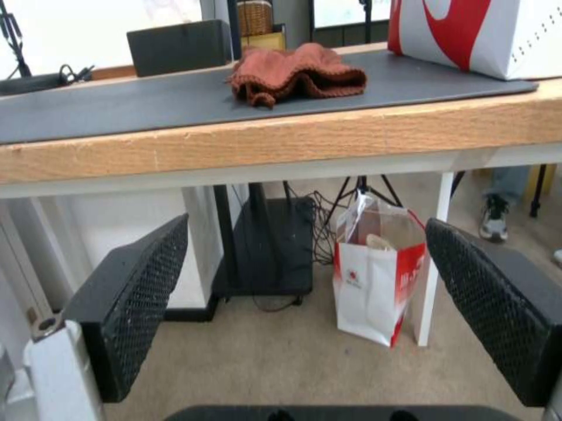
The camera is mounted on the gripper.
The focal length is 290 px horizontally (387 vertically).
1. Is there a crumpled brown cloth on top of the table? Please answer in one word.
Yes
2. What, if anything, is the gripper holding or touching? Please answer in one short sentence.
The gripper is not holding or touching anything.
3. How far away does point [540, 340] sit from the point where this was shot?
7.1 cm.
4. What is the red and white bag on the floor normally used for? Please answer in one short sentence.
It is normally used for carrying or holding items.
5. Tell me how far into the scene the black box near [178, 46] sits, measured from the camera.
66.4 cm.
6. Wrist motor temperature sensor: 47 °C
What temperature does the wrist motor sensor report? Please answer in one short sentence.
The wrist motor sensor reports a temperature of 47 °C.
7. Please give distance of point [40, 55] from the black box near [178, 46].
52.2 cm.
